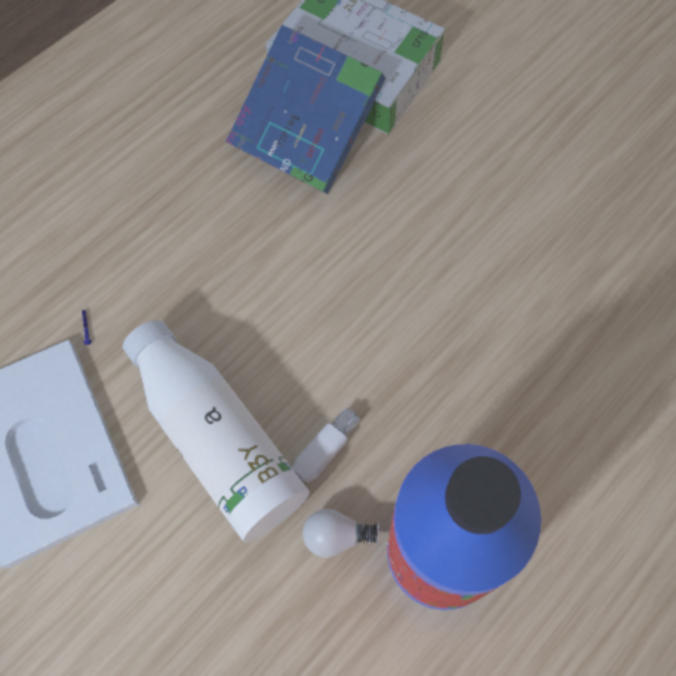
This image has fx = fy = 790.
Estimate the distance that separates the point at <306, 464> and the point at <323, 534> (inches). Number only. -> 1.9
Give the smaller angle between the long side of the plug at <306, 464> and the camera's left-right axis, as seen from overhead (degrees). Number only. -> 50
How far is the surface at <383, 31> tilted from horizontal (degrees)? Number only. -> 0
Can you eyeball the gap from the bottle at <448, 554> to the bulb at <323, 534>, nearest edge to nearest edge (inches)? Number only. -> 0.2
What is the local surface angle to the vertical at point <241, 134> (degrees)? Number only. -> 63
